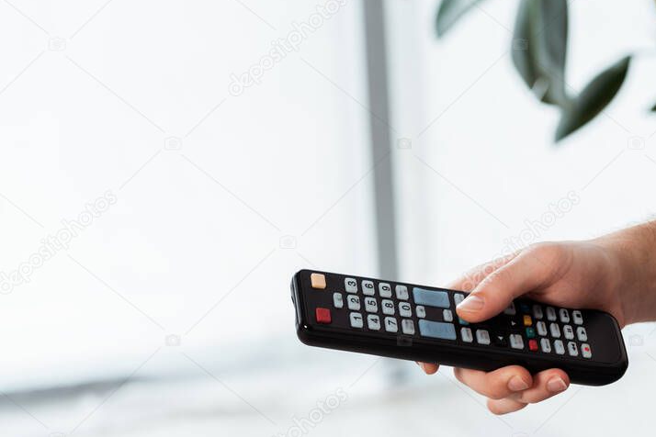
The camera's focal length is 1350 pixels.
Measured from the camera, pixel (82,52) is 1.73 metres away.
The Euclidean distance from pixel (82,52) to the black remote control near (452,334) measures 1.05 metres.
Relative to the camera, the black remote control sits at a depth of 0.86 metres.
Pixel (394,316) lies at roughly 0.86 metres from the camera.
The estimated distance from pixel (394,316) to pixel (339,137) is 1.18 metres.
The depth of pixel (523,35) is 1.37 metres.
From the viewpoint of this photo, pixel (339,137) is 2.00 metres away.
